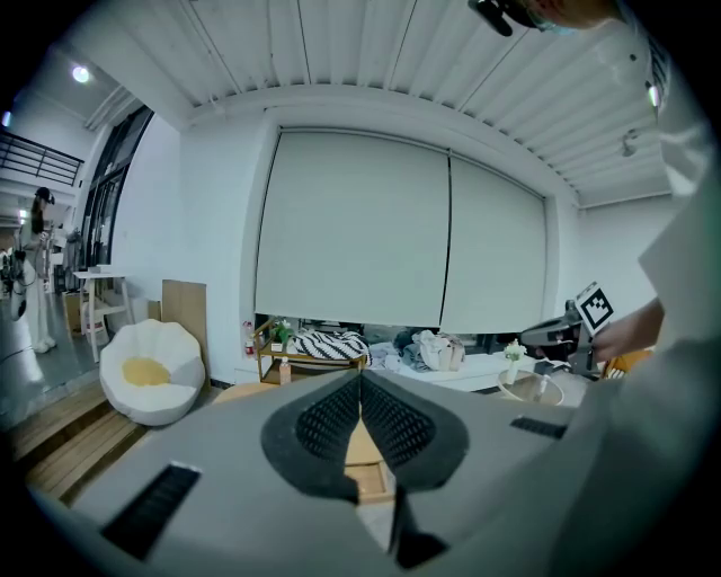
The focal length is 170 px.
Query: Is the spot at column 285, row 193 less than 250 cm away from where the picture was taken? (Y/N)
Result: Y
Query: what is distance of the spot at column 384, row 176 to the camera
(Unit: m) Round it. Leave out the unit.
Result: 1.42
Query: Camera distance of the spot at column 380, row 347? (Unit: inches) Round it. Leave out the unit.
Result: 64
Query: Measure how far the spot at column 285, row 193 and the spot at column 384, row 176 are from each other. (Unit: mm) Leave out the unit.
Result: 929
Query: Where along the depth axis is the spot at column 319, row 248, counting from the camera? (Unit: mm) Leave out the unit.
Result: 1427
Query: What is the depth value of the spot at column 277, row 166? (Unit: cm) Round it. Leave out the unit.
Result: 133
